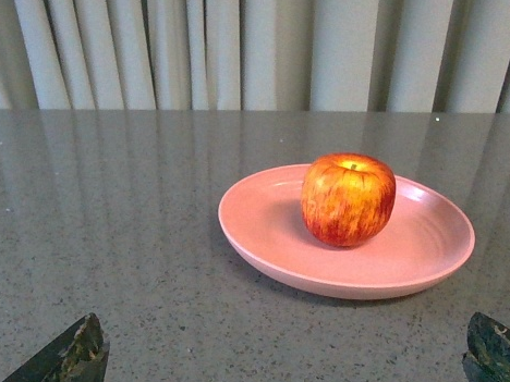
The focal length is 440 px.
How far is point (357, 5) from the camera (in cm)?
63.0
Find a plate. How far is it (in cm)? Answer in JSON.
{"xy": [426, 241], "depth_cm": 34.1}
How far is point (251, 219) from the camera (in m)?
0.368
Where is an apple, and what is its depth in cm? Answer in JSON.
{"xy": [349, 188], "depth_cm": 30.0}
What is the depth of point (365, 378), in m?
0.233
